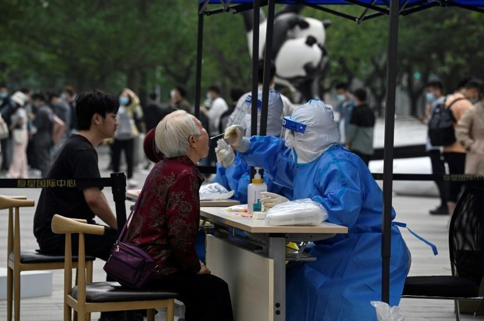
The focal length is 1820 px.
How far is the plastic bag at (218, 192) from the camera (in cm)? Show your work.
Opposite edges: (199, 192), (233, 191)
True size ≈ 23.4 cm
Size in the image = √((233 − 199)² + (192 − 191)²) = 34 px
Distance = focal length × true size / size in the image = 1820 × 23.4 / 34 = 1252.6 cm
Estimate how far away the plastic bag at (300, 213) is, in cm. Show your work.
Opposite edges: (265, 213), (327, 213)
True size ≈ 29.6 cm
Size in the image = 327 − 265 = 62 px
Distance = focal length × true size / size in the image = 1820 × 29.6 / 62 = 868.9 cm
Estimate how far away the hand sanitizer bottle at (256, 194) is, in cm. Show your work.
Opposite edges: (258, 170), (247, 212)
True size ≈ 24.1 cm
Size in the image = √((258 − 247)² + (212 − 170)²) = 43 px
Distance = focal length × true size / size in the image = 1820 × 24.1 / 43 = 1020.0 cm
